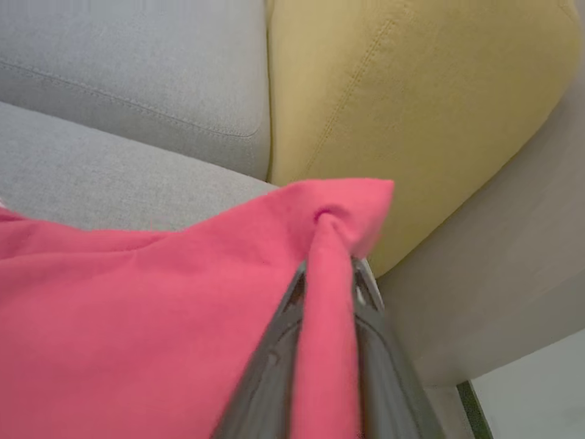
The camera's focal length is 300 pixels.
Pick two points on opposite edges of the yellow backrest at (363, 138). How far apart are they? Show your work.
Real size ≈ 38.5 cm
Edges: (271, 138), (529, 138)
Apparent size = 529 - 271 = 258 px
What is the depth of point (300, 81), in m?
0.460
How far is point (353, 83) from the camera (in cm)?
35.4
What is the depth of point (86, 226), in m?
0.188
